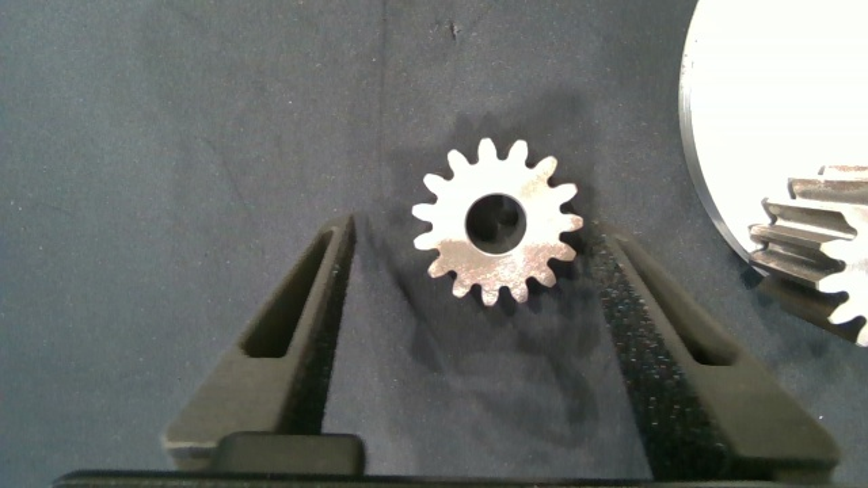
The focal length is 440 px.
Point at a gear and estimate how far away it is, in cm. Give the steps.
Position in the image: (492, 259)
Endpoints: (486, 138), (505, 286)
Apparent size = sqrt((505 - 486)^2 + (286 - 138)^2) = 149 px
Physical size ≈ 3.8 cm
Distance from the camera = focal length * physical size / apparent size = 440 * 3.8 / 149 = 11.2 cm
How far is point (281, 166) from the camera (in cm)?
13.5
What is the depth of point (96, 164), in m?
0.14
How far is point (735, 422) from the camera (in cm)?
6.7
